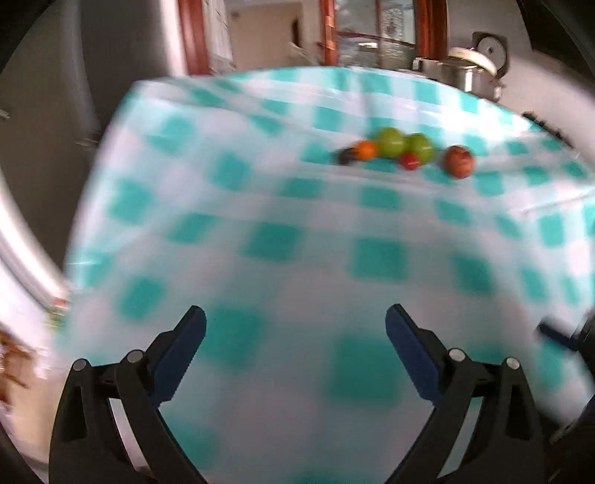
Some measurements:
What's nearer the camera in this picture, pixel (x=261, y=322) or pixel (x=454, y=210)?
=> Pixel (x=261, y=322).
What's nearer the camera in this picture, pixel (x=446, y=94) or pixel (x=290, y=370)?
=> Pixel (x=290, y=370).
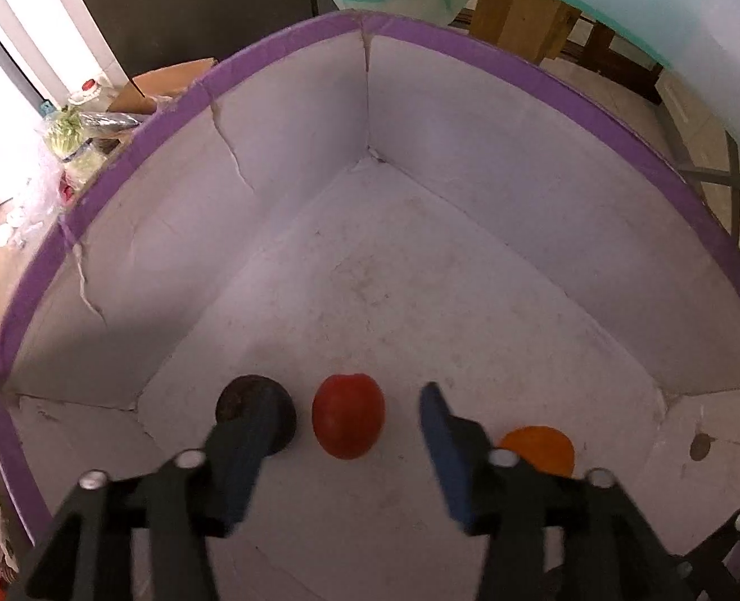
What's nearer the camera in this picture, pixel (x=544, y=202) or pixel (x=156, y=107)?
=> Pixel (x=544, y=202).
What's nearer the camera in this picture, pixel (x=167, y=268) or pixel (x=317, y=355)?
=> Pixel (x=167, y=268).
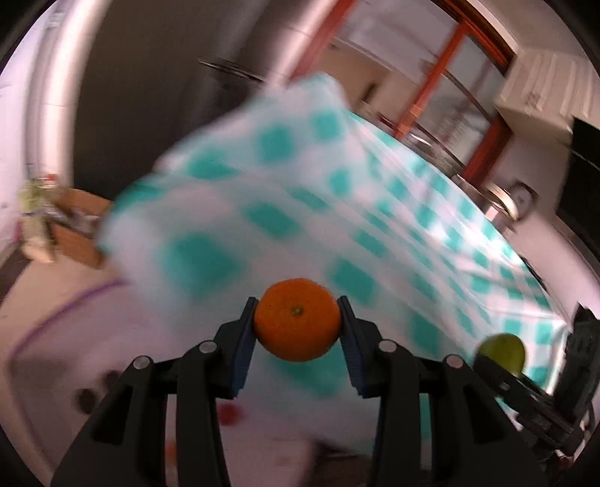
What's nearer the camera in this picture, pixel (x=199, y=289) or pixel (x=482, y=139)?
=> Pixel (x=199, y=289).
What's nearer the camera in this picture, pixel (x=468, y=271) or pixel (x=283, y=354)?
=> Pixel (x=283, y=354).
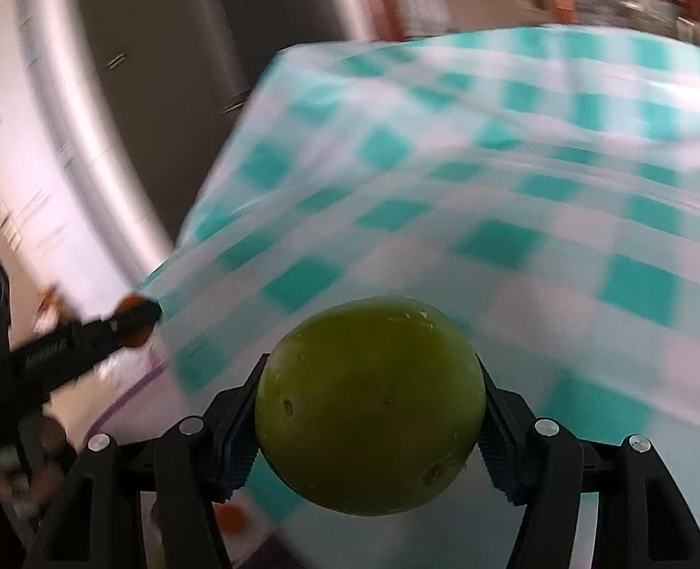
What's nearer the camera in this picture, pixel (x=388, y=57) or pixel (x=166, y=307)?
=> Pixel (x=166, y=307).
What's nearer the camera in this picture, pixel (x=351, y=526) or pixel (x=590, y=102)?
=> Pixel (x=351, y=526).
